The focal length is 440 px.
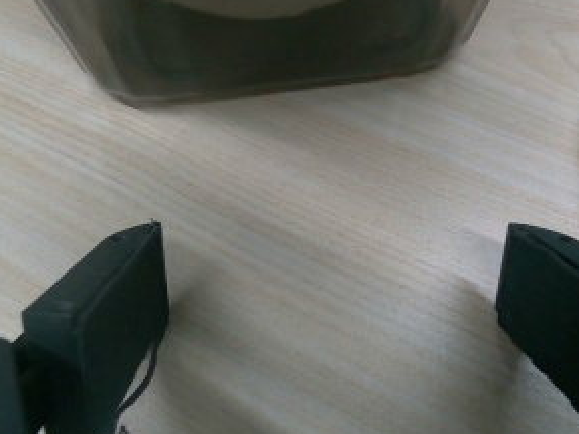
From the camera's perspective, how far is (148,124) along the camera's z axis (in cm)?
13.2

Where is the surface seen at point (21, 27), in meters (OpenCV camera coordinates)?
(-0.095, -0.068, 0.156)

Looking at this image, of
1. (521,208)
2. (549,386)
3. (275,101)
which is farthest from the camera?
(275,101)

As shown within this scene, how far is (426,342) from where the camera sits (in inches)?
3.91

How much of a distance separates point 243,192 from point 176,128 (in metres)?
0.031

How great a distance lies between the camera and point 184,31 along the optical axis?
0.362ft

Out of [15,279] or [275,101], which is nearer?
[15,279]

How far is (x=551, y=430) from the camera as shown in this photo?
90 mm

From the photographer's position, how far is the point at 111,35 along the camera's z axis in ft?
0.353

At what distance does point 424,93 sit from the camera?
13.7 centimetres

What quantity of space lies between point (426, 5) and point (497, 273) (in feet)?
0.238

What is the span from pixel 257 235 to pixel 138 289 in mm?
44

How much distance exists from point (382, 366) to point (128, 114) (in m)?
0.103

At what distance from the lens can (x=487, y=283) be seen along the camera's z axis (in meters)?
0.106

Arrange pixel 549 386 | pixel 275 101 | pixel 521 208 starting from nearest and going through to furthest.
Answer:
pixel 549 386 < pixel 521 208 < pixel 275 101

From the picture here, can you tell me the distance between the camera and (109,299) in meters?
0.064

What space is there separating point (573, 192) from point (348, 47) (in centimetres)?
7.4

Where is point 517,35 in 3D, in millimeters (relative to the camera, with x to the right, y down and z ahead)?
(79, -63, 149)

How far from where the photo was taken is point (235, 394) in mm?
95

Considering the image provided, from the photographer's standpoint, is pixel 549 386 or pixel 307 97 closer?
pixel 549 386

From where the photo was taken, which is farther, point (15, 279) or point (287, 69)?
point (287, 69)

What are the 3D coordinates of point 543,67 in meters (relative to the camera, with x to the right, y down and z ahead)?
(0.083, -0.049, 0.142)

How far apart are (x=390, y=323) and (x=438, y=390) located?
0.056ft
